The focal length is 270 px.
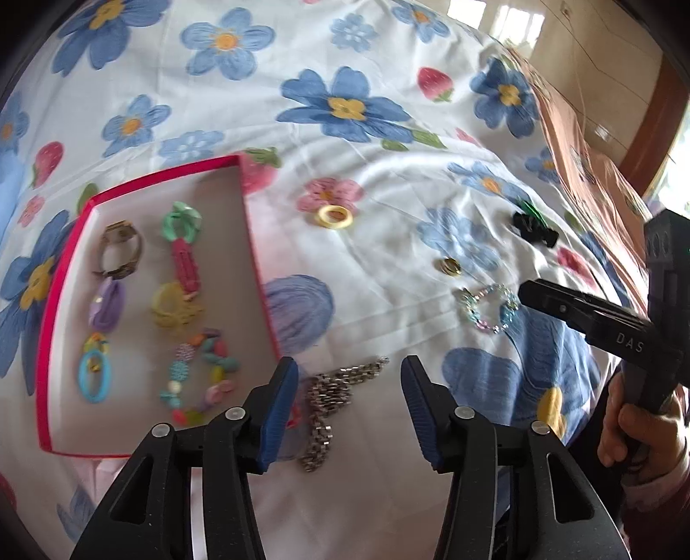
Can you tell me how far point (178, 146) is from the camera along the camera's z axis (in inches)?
12.28

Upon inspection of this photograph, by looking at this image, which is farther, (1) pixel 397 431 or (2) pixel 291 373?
(1) pixel 397 431

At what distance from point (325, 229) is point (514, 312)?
0.688 feet

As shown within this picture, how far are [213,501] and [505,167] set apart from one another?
2.295ft

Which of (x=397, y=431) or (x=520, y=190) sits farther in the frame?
(x=520, y=190)

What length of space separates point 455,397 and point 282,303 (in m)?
0.148

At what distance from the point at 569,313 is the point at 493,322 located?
9.0 centimetres

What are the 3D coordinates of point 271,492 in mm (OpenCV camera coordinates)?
(-46, 118, 121)

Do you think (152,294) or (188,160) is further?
(188,160)

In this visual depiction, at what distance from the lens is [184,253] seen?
0.621 ft

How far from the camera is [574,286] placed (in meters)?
0.271

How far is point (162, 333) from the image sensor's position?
0.161 meters

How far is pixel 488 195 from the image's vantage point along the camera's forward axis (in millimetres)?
356

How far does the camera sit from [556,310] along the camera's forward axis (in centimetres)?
14.0

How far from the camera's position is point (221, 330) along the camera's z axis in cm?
17.1

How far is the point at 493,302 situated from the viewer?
23.6 cm

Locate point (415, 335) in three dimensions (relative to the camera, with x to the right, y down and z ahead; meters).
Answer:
(0.052, 0.032, 0.203)
